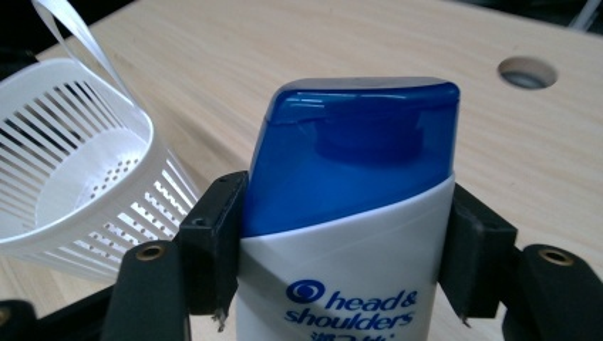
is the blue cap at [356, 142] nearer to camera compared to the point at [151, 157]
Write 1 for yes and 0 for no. 1
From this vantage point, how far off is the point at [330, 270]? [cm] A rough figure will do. Somewhere near 7 cm.
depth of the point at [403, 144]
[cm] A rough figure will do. Its depth is about 7 cm.
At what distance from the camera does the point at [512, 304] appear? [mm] About 65 mm from the camera.
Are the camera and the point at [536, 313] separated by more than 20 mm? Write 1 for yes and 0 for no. 1
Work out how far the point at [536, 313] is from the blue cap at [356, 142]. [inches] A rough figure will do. About 2 in, straight-line.
